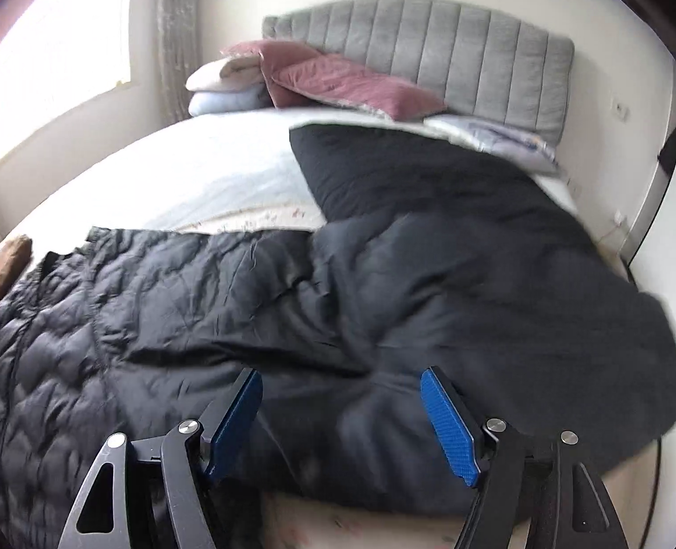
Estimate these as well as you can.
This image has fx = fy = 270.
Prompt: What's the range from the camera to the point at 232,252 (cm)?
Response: about 21.7 cm

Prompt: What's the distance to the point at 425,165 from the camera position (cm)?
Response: about 33.9 cm

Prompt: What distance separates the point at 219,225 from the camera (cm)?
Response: about 32.4 cm

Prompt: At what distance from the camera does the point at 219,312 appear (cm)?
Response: about 16.7 cm

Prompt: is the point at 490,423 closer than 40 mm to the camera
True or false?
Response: false

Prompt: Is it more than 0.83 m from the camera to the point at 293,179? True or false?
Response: false

